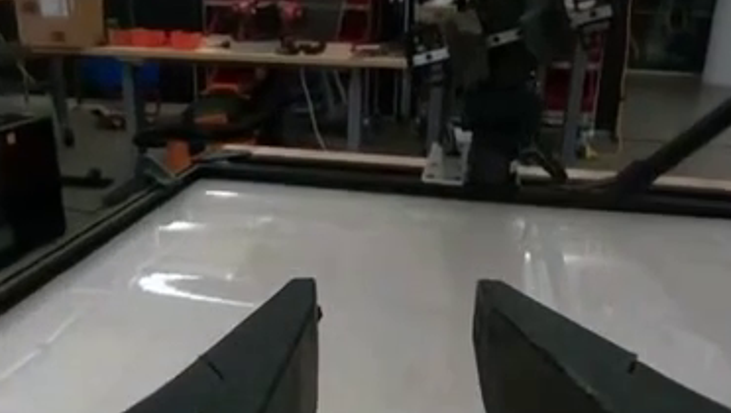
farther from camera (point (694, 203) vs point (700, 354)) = point (694, 203)
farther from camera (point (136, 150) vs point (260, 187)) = point (136, 150)
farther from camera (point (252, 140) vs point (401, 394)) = point (252, 140)
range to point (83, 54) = 2.971 m
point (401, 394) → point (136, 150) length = 3.202 m
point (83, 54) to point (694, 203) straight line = 2.912 m
